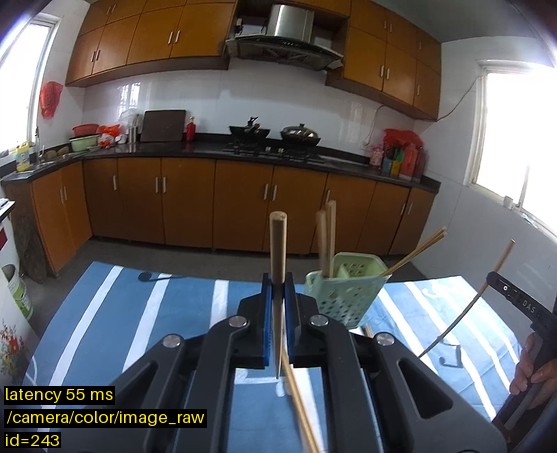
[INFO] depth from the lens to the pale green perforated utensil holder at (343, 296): 32 centimetres
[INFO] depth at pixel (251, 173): 136 centimetres
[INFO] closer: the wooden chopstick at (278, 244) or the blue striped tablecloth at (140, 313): The wooden chopstick
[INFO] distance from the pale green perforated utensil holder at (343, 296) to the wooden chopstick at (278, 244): 26 centimetres
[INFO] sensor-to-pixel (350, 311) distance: 35 centimetres
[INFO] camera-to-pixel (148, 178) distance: 125 centimetres
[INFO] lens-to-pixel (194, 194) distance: 136 centimetres
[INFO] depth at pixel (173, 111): 150 centimetres
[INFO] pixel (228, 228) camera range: 151 centimetres
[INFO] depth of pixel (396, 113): 179 centimetres
